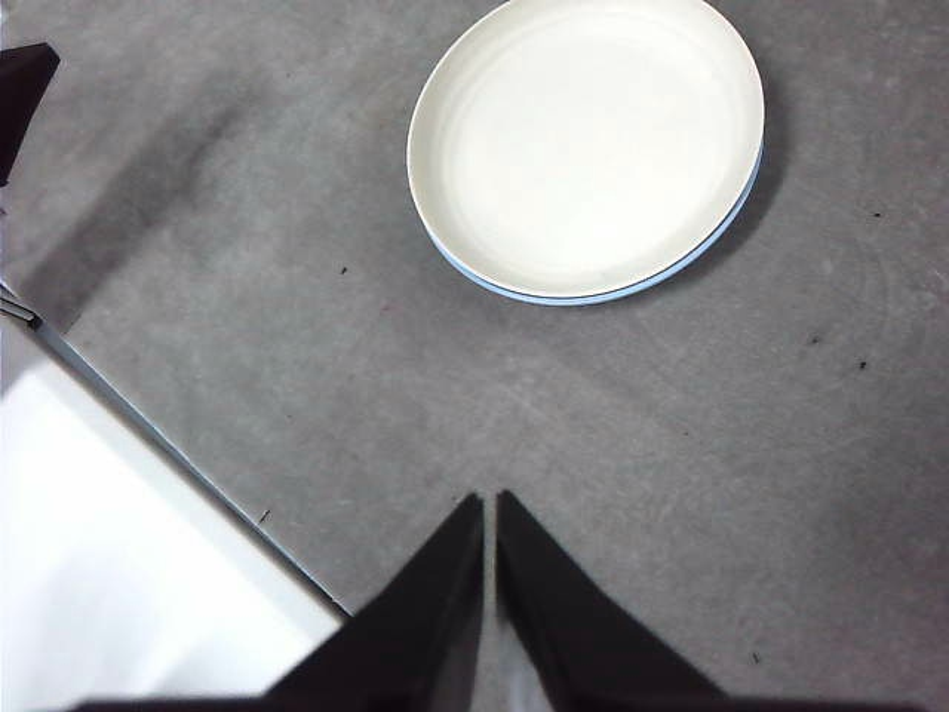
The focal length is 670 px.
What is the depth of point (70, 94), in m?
0.565
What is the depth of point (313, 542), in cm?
37.4
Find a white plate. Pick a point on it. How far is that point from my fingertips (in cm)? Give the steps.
Where the fingertips would meet: at (491, 514), depth ~ 12.3 cm
White plate: at (584, 132), depth ~ 40.6 cm
Ahead = object depth - fingertip depth = 40.6 - 12.3 = 28.3 cm
Right of the fingertips ~ 5.9 cm
Down from the fingertips ~ -16.4 cm
Straight-line distance = sqrt(ahead**2 + right**2 + down**2) = sqrt(28.3**2 + 5.9**2 + (-16.4)**2) = 33.2 cm
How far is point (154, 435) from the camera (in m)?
0.430
